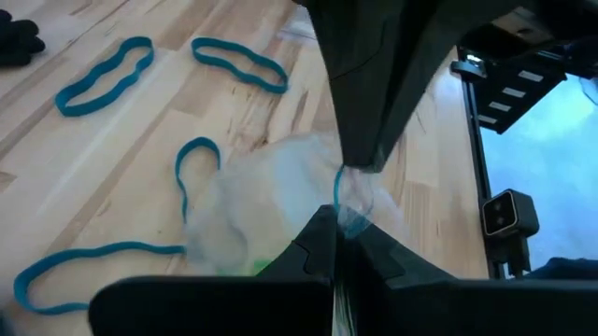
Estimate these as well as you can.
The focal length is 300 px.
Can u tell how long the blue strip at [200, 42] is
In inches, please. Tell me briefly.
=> Looks like 6.4 inches.
